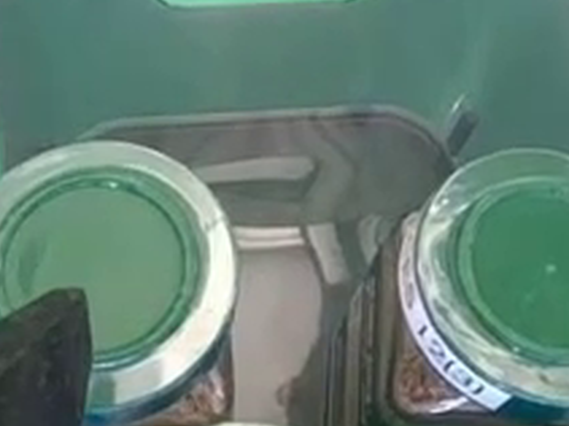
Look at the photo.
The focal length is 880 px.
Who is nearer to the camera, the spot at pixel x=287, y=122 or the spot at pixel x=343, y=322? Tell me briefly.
The spot at pixel x=343, y=322 is nearer the lens.
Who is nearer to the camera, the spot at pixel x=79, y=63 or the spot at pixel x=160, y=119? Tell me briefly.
The spot at pixel x=79, y=63 is nearer the lens.
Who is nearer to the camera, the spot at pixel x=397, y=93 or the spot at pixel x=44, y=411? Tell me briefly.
The spot at pixel x=44, y=411 is nearer the lens.
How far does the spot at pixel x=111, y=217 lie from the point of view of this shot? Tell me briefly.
About 13.9 cm.
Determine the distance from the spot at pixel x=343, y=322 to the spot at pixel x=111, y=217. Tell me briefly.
~10.5 cm
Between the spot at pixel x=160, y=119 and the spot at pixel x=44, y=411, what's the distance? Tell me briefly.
Around 18.5 cm.
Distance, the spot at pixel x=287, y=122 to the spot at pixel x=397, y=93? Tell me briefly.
Best guess: 3.6 cm.
